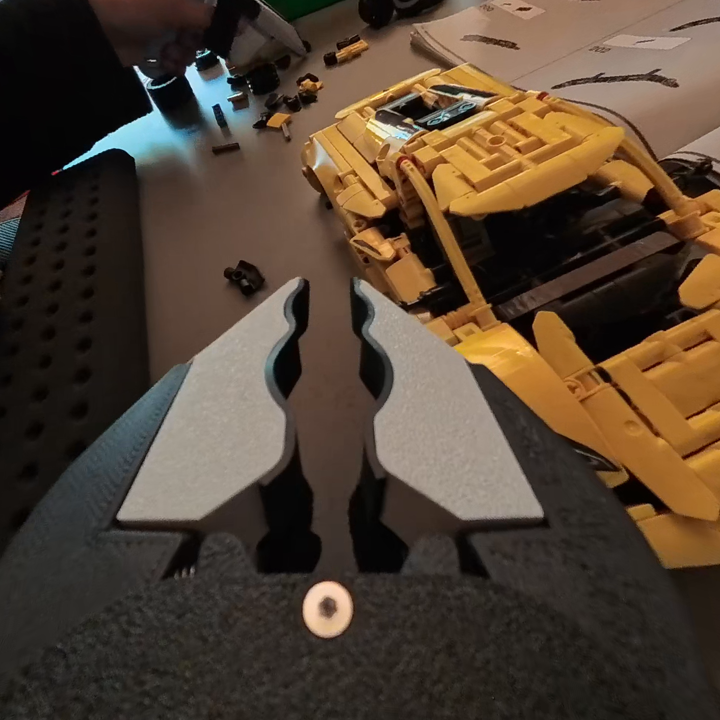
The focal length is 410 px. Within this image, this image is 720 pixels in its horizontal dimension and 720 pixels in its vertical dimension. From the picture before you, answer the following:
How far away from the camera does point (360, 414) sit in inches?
7.33

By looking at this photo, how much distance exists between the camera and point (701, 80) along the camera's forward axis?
0.722 feet

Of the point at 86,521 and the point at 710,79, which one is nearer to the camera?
the point at 86,521

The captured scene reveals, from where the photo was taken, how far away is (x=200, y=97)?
406 millimetres

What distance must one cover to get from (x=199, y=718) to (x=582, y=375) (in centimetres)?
12.5

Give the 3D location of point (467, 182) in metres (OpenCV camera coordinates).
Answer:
(0.040, -0.068, 0.152)

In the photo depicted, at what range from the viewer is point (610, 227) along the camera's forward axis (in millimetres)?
158

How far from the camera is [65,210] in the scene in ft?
0.98

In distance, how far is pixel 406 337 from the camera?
0.10 metres

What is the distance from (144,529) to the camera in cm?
6.3

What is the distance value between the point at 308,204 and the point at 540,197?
172 mm

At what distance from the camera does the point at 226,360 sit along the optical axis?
9.5cm

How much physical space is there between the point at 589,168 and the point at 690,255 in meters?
0.05

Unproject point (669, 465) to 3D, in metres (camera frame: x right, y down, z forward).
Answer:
(0.082, 0.027, 0.118)

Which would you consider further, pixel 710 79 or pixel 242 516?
pixel 710 79

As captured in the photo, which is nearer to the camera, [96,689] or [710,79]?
[96,689]

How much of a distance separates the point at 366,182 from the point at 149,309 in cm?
15.8

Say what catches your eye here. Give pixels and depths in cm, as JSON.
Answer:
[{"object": "black perforated panel", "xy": [59, 313], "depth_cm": 23.5}, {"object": "grey table", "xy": [215, 218], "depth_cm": 28.6}]
